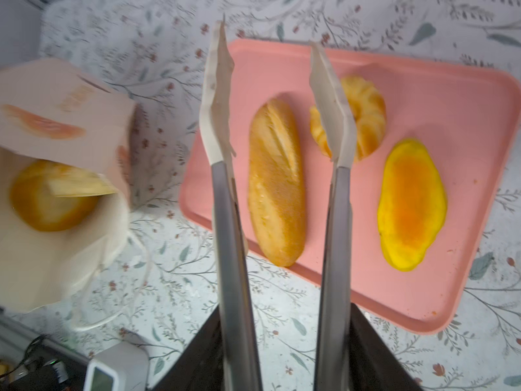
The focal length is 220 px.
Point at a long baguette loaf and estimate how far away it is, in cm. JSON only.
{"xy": [275, 167], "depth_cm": 25.2}
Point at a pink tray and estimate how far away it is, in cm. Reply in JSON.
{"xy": [456, 106], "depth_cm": 24.0}
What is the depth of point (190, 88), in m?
0.37
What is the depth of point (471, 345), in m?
0.23
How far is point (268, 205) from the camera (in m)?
0.25
